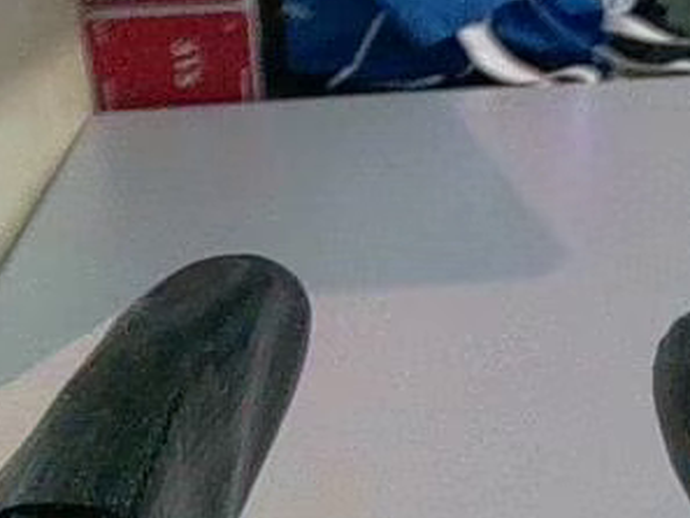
Pixel (679, 59) — depth? Report lengths in centimeters. Tell me briefly.
Close to 102.6 cm.
Estimate the camera's range to pixel (533, 45). Report lengths in centimeters. Answer in a sentence.
It's roughly 101.5 cm from the lens.
How far off is pixel (154, 54) from whoever took this picture? Report lengths in centimeters. Answer in a sentence.
Its depth is about 88.7 cm.
Estimate how far from the lens pixel (270, 110) is. Report lengths in centimeters. Answer in a sentence.
I'd estimate 86.7 cm.
Judge whether pixel (642, 75) lies more than 200 cm away from the camera.
No.
